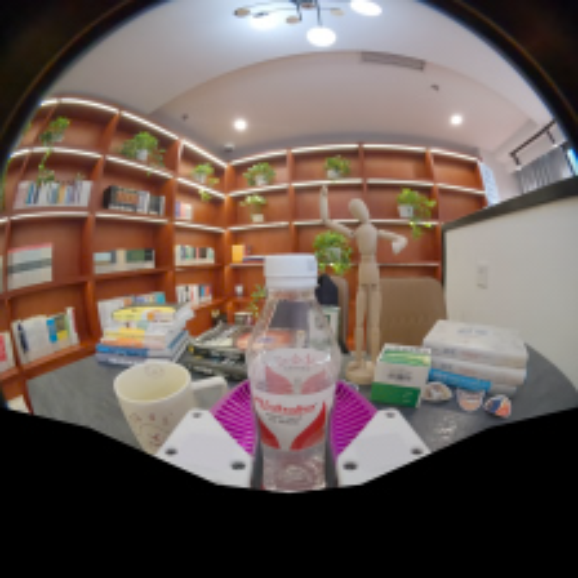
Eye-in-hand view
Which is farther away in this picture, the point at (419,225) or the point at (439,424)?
The point at (419,225)
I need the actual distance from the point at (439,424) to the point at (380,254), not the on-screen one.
7.2 feet
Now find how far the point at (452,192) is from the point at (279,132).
6.7 feet
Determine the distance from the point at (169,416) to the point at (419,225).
8.0 feet
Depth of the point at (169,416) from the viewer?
0.5 feet
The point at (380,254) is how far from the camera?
7.2 feet
